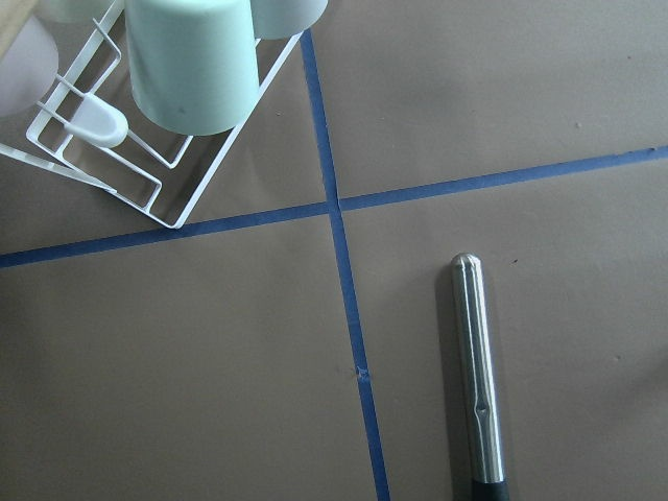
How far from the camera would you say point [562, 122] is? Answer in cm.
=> approximately 39.0 centimeters
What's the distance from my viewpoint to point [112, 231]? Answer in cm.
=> approximately 37.2 centimeters
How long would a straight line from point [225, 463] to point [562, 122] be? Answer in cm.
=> approximately 37.8 centimeters
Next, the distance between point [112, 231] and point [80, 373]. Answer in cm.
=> approximately 11.1 centimeters
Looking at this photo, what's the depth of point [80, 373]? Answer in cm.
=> approximately 37.0 centimeters
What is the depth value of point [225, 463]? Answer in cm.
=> approximately 37.5 centimeters
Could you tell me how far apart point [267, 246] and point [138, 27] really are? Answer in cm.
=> approximately 18.3 centimeters
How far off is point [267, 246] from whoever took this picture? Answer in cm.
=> approximately 37.8 centimeters
